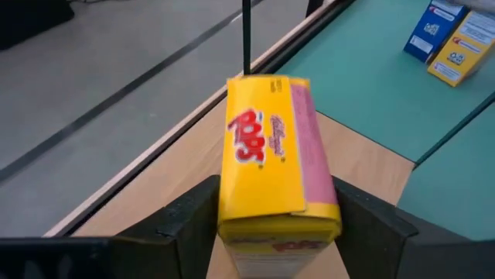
The blue box at (444, 15), relative to the gripper: left side or right side? Tell me briefly.
Answer: Should be right.
how far is the blue box at (444, 15) in front of gripper along the direction its pointing
Tell me briefly.
Answer: 26.7 centimetres in the pointing direction.
From the wrist camera view, how far is the yellow box at (279, 212) from the fingertips? Tell me briefly.
Answer: It's 3.1 centimetres.
vertical distance from gripper axis to the blue box at (444, 15) (gripper frame)? Tell me briefly.
Answer: Jog 10.1 centimetres up.
